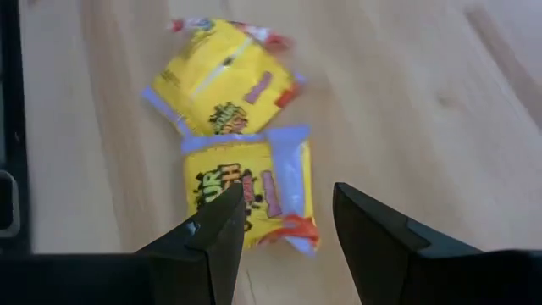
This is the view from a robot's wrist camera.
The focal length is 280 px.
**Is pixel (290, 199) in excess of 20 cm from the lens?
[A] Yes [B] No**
[B] No

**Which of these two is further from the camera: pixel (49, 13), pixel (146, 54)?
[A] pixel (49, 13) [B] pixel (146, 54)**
[A] pixel (49, 13)

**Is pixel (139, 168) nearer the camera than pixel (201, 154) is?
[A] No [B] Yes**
[A] No

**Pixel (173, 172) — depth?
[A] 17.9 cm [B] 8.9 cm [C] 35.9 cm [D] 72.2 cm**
[A] 17.9 cm

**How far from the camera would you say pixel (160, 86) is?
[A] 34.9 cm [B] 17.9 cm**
[B] 17.9 cm

